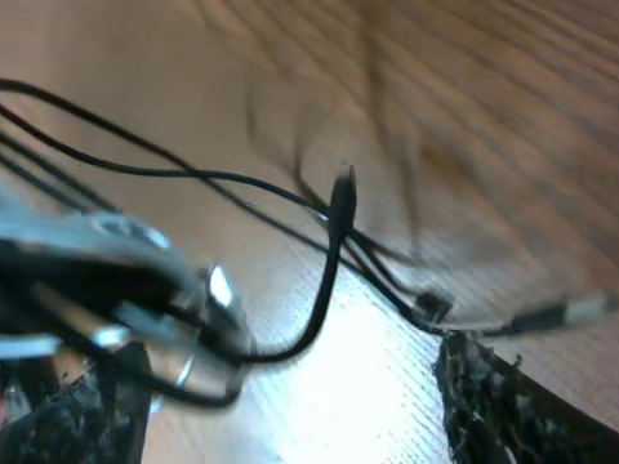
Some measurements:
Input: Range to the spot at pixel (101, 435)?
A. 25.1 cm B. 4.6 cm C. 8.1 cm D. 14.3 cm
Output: C. 8.1 cm
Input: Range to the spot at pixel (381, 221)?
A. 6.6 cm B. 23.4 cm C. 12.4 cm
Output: B. 23.4 cm
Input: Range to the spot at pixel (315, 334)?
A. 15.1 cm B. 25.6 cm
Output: B. 25.6 cm
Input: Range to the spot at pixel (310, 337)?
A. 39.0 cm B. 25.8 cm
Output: B. 25.8 cm
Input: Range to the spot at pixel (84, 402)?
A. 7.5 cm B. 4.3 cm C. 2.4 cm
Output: A. 7.5 cm
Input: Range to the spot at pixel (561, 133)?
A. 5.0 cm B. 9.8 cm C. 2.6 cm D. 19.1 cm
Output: D. 19.1 cm
